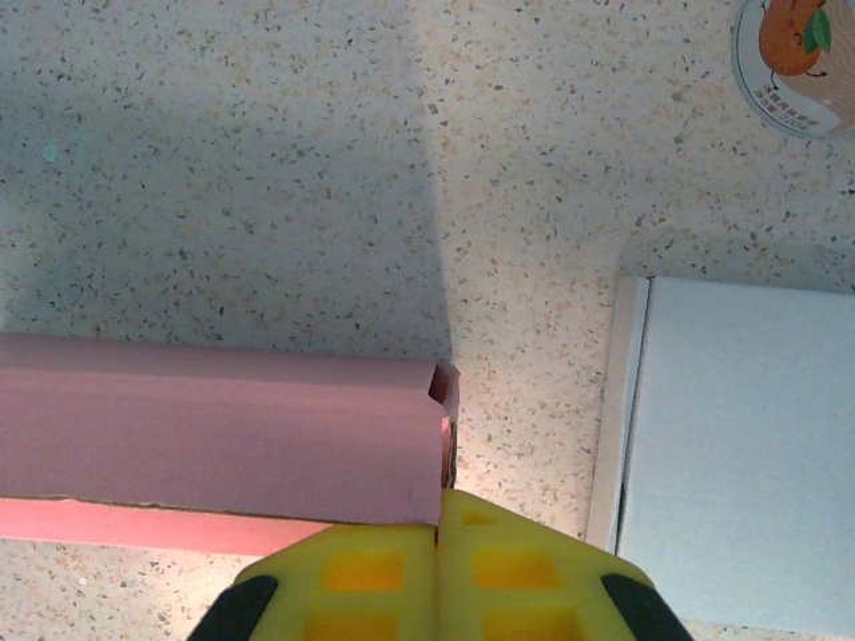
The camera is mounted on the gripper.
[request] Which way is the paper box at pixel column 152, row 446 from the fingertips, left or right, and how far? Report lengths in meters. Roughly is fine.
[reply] 0.05 left
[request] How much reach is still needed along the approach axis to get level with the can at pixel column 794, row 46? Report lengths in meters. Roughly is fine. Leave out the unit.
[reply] 0.14
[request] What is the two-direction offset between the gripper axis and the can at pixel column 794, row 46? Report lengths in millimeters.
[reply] 125 right and 80 up
